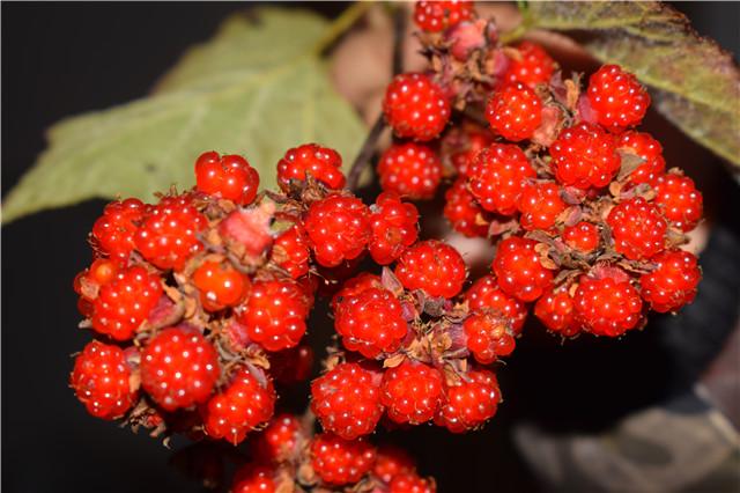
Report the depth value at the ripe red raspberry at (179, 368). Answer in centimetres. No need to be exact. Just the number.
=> 18
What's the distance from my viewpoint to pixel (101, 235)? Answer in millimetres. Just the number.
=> 191
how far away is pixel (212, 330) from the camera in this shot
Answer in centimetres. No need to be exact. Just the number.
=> 19
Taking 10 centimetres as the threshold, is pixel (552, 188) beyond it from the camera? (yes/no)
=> Yes.
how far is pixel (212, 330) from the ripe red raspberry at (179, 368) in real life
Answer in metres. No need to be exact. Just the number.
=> 0.01
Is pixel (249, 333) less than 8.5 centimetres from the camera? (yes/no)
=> No.
